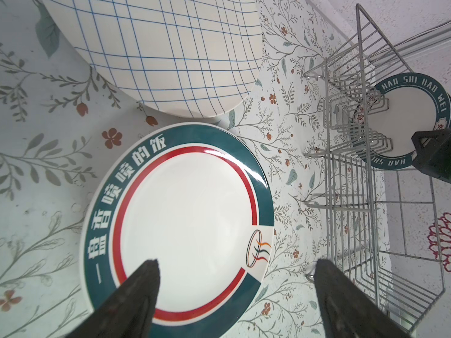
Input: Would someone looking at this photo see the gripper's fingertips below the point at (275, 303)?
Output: no
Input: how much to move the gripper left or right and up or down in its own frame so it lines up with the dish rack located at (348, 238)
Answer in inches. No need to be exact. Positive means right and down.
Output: [9, 10]
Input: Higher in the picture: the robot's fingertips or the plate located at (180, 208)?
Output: the plate located at (180, 208)
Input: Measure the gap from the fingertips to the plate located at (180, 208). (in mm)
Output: 132
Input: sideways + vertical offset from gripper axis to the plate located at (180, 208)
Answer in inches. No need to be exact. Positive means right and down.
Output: [-2, 2]
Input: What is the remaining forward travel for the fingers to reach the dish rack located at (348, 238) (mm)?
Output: 240
